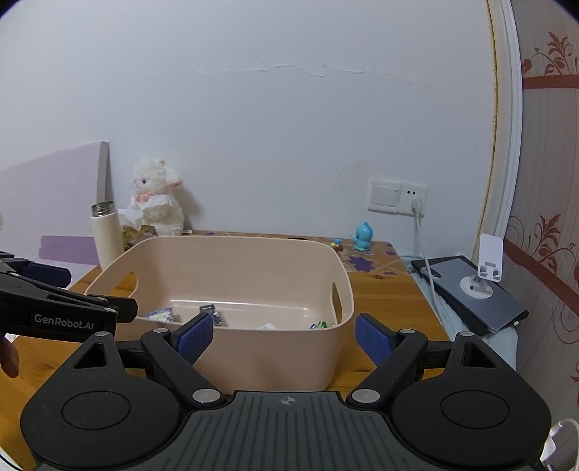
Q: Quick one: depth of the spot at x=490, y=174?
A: Its depth is about 627 millimetres.
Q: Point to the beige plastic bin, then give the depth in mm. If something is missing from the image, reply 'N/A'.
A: x=290, y=243, 394 millimetres
